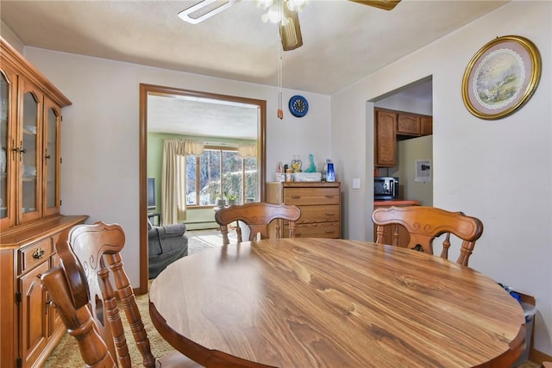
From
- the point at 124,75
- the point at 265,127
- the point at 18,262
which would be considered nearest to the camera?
the point at 18,262

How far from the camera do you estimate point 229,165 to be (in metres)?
7.27

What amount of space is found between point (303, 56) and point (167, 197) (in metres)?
5.21

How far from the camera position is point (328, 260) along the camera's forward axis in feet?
3.72

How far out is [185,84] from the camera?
9.42 ft

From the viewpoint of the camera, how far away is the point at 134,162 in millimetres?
2676

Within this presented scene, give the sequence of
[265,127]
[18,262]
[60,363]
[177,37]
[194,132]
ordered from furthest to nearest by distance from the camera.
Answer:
[194,132] → [265,127] → [177,37] → [60,363] → [18,262]

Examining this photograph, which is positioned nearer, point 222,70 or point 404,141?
point 222,70

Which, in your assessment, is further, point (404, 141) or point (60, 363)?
point (404, 141)

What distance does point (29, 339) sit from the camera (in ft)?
4.83

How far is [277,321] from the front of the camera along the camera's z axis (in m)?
0.63

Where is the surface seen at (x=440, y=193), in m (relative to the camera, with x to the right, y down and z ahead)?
(1.39, 0.08, 2.24)

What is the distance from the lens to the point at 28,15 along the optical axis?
1870mm

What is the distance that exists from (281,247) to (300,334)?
79cm

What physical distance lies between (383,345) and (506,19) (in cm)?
234

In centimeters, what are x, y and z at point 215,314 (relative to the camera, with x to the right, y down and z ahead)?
(-15, 33, 66)

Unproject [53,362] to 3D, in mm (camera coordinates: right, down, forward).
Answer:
(-1393, 1120, 1658)

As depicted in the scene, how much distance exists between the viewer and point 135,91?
8.80 feet

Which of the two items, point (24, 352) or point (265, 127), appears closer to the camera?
point (24, 352)

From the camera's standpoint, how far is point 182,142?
21.7ft

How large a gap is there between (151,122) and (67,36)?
10.6 feet

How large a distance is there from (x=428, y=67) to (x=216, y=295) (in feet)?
8.40

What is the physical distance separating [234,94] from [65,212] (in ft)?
6.76
